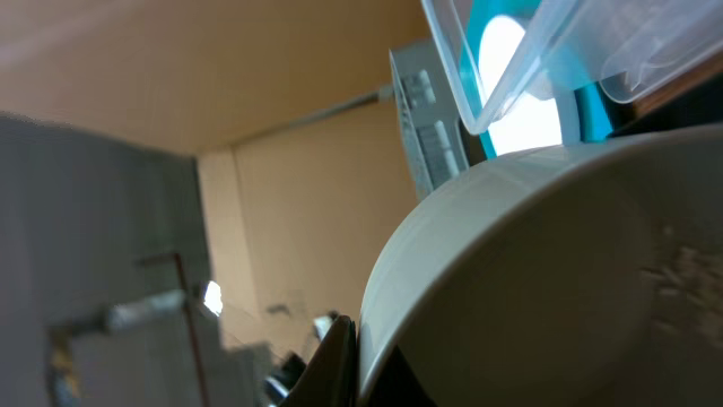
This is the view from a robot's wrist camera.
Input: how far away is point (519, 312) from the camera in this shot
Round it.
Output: About 0.13 m.
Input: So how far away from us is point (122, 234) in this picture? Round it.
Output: About 2.38 m.
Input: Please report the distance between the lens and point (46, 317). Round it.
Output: About 1.98 m.
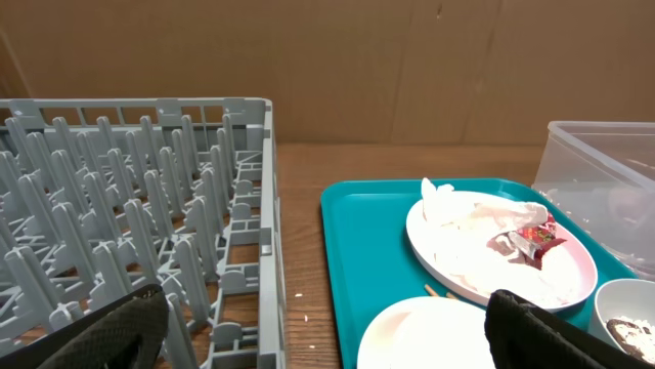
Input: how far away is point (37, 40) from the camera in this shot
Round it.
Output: About 0.50 m.
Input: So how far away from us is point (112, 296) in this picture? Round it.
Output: About 0.24 m.
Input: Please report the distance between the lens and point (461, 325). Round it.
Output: About 0.24 m.
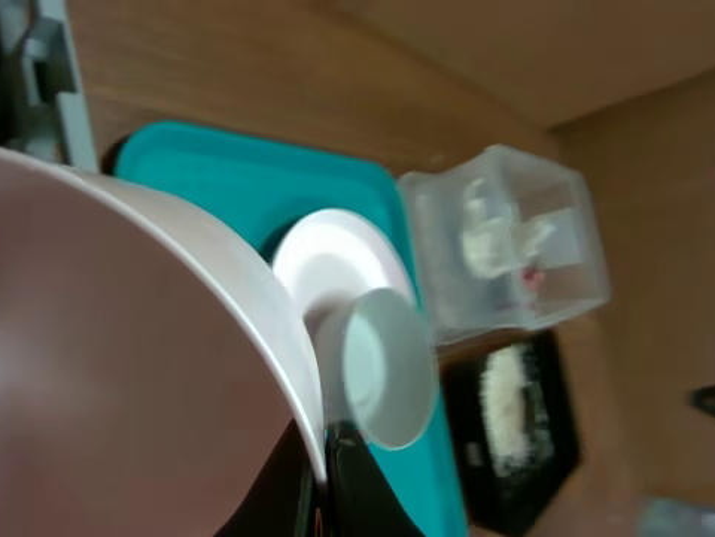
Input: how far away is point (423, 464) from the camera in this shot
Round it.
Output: About 0.46 m.
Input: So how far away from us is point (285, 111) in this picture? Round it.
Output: About 0.41 m.
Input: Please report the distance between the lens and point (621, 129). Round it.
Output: About 1.05 m.
